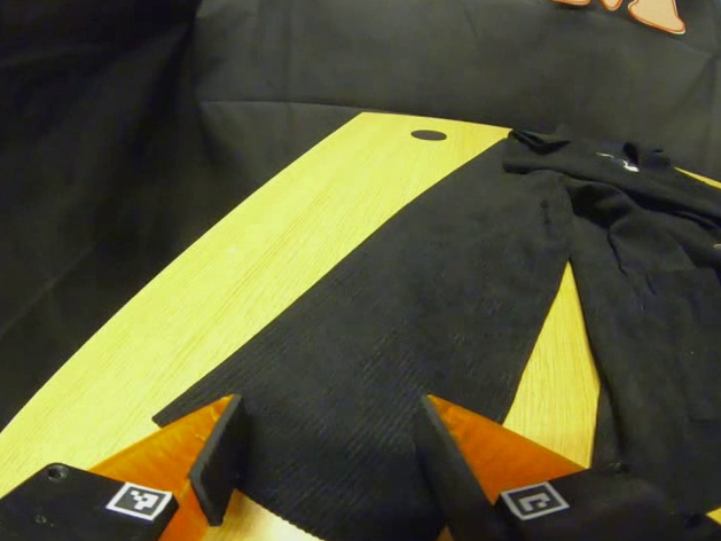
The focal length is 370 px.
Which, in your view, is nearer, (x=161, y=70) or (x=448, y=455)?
(x=448, y=455)

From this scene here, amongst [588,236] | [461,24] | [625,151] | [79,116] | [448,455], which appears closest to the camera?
[448,455]

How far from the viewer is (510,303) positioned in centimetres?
19.4

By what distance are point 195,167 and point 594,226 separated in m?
0.79

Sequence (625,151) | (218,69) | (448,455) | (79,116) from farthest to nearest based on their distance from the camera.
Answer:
1. (218,69)
2. (625,151)
3. (79,116)
4. (448,455)

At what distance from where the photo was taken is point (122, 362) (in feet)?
0.48

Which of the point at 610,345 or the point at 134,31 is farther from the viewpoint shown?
the point at 134,31

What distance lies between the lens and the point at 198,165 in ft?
2.48

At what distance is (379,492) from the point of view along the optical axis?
108mm

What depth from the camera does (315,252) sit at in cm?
23.1

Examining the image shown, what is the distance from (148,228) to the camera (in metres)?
0.59

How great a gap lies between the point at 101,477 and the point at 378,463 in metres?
0.10

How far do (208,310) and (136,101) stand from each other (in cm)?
56.8

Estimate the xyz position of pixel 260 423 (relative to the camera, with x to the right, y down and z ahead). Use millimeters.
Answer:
(-39, 70, 130)

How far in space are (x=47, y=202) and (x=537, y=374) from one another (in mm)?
579

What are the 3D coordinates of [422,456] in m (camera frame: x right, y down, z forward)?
(0.024, 0.078, 0.117)

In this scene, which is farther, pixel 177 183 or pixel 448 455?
pixel 177 183

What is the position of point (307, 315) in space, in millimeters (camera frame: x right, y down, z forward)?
(-27, 26, 183)

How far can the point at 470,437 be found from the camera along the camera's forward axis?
10.2 cm

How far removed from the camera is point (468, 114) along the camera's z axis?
0.62 metres

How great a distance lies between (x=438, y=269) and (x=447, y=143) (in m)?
0.30

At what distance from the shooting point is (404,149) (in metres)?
0.41

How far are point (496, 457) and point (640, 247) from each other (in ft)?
0.76
